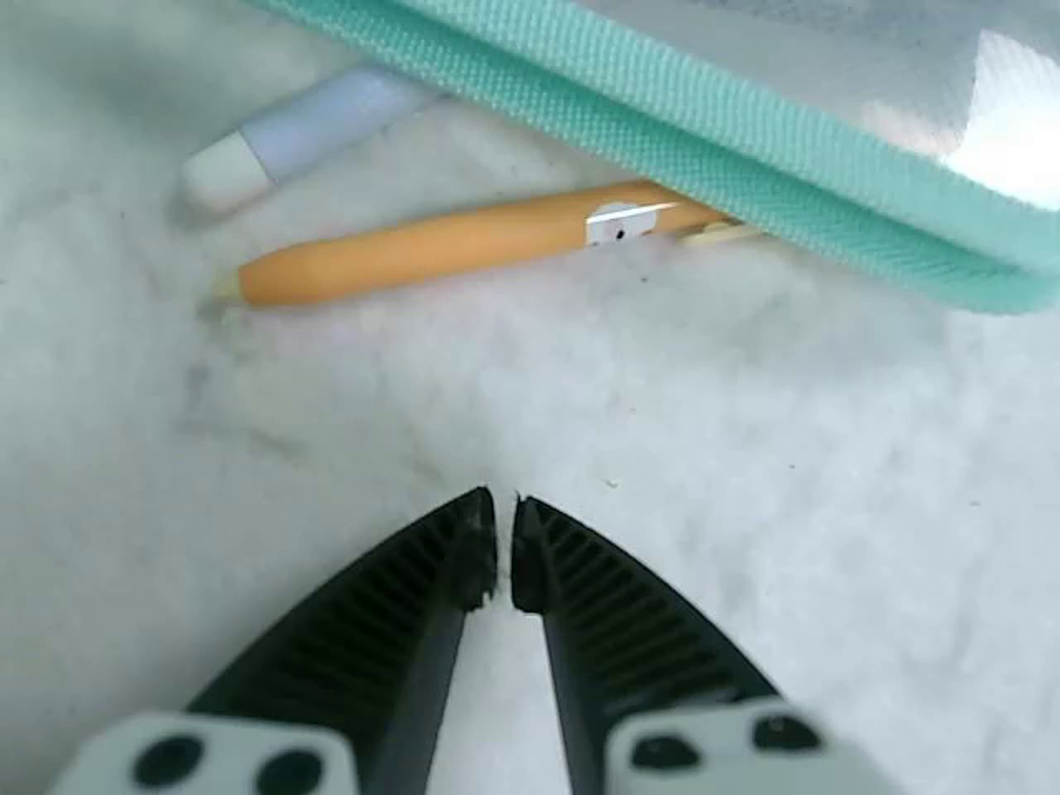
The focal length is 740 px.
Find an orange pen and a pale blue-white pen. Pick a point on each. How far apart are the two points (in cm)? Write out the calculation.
Orange pen: pixel (449, 244), depth: about 13.5 cm
Pale blue-white pen: pixel (300, 134), depth: about 13.8 cm
Offset in the image plane: about 3.5 cm
Depth offset = 13.8 - 13.5 = 0.3 cm
Distance = sqrt(offset in the image plane^2 + depth offset^2) = sqrt(3.5^2 + 0.3^2) = 3.5 cm
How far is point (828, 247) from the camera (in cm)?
13.4
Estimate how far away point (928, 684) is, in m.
0.14
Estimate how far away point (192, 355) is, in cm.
14.0
